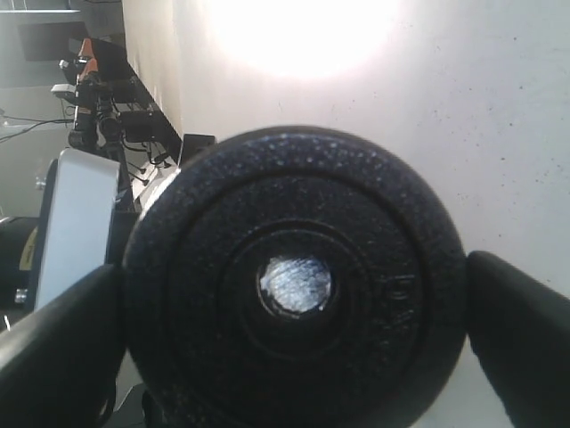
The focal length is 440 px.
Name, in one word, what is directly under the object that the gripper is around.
Table

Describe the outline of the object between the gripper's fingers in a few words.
Round, like a disc

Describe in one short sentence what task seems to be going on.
A gripper seems to be picking up or putting down a weight plate.

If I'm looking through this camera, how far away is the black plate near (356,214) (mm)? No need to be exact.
92 millimetres.

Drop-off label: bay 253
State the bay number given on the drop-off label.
The drop-off label gives bay 253.

